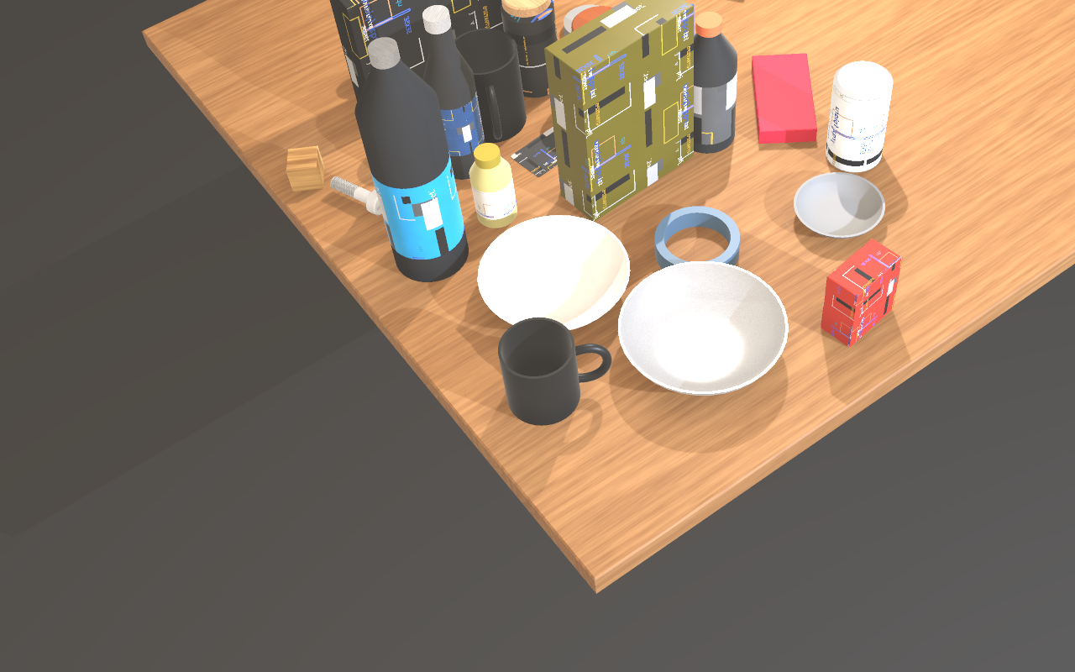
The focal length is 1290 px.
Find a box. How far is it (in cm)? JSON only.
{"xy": [783, 98], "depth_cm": 160.7}
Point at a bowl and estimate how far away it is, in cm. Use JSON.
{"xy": [554, 271], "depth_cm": 149.2}
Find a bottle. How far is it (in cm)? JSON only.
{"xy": [411, 167], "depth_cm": 136.0}
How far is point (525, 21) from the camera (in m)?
1.580
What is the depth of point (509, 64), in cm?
155.9
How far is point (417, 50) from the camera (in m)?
1.625
